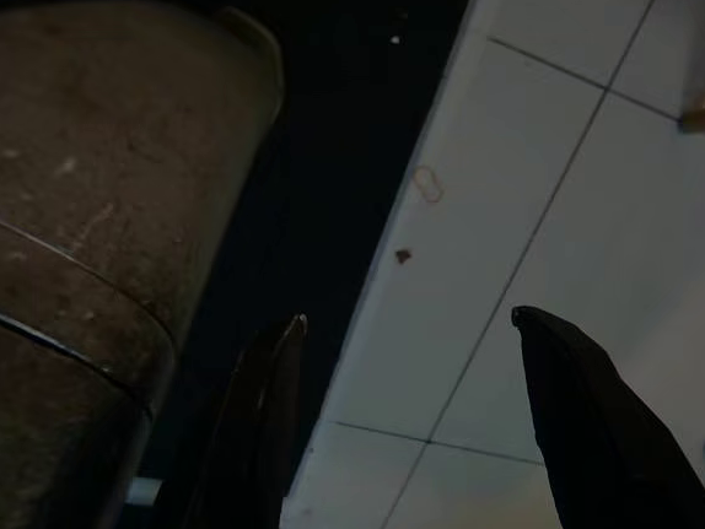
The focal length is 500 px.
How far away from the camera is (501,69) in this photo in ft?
2.01

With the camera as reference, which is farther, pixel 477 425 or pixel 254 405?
pixel 477 425

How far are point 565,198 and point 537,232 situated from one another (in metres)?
0.06

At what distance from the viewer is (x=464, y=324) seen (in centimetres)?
73.3

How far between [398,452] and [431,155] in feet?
1.63

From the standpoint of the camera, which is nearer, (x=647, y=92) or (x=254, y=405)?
(x=254, y=405)

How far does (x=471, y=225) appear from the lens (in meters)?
0.67

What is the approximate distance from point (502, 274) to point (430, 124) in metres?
0.24

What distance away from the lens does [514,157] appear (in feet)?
2.12

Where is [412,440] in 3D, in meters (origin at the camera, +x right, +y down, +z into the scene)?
(0.100, 0.293, 0.830)

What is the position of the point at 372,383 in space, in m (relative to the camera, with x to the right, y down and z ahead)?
(0.031, 0.181, 0.760)

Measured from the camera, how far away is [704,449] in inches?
33.14

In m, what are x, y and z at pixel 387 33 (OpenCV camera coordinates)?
(0.042, -0.274, 0.583)

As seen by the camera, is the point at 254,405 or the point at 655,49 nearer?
the point at 254,405

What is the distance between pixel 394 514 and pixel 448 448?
15.9cm

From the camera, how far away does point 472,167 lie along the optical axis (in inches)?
25.22

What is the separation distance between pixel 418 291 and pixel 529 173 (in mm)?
221

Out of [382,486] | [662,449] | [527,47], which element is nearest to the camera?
[662,449]

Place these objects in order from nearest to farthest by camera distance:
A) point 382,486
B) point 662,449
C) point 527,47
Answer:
1. point 662,449
2. point 527,47
3. point 382,486

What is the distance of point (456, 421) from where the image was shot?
0.81 meters

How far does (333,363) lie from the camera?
2.430 ft

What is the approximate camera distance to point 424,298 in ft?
2.33

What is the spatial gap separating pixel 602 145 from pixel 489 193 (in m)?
0.17
